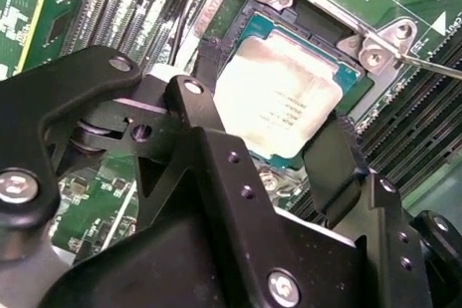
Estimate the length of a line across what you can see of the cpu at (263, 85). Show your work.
Actual size ≈ 4.3 cm
Edge pixels: (226, 65), (324, 120)
Size in the image = √((324 - 226)² + (120 - 65)²) = 112 px
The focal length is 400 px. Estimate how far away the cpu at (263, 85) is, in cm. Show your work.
Distance from the camera = focal length × actual size / size in the image = 400 × 4.3 / 112 = 15.4 cm
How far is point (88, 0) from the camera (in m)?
0.14
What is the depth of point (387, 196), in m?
0.11
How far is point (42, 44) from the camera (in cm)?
12.5
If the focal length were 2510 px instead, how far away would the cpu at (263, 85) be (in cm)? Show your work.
Distance from the camera = focal length × actual size / size in the image = 2510 × 4.3 / 112 = 96.4 cm
